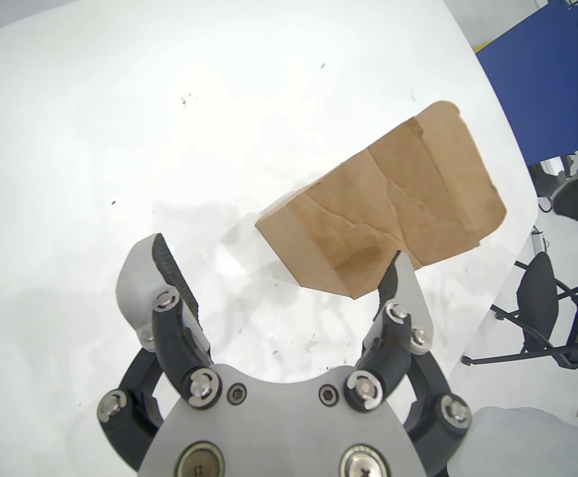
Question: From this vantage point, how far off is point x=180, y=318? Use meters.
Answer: 0.074 m

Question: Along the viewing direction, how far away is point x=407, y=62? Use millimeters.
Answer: 319 mm

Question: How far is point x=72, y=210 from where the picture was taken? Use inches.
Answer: 6.2 in

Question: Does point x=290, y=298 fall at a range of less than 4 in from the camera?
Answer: no

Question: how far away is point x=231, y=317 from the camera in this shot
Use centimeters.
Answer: 19.6 cm

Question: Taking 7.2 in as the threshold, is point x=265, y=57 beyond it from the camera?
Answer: yes

